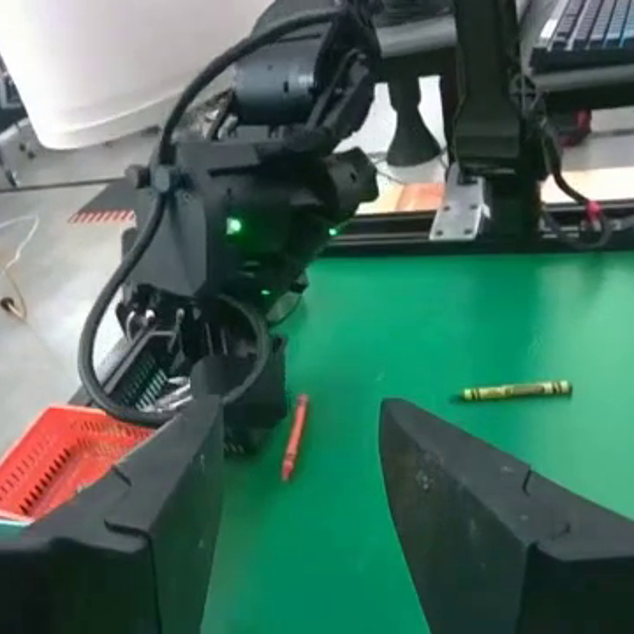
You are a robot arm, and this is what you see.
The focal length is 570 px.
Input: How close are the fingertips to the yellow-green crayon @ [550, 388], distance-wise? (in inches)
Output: 16.0 in
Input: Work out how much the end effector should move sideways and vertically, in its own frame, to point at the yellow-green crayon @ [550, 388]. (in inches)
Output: right: 8.8 in / down: 5.7 in
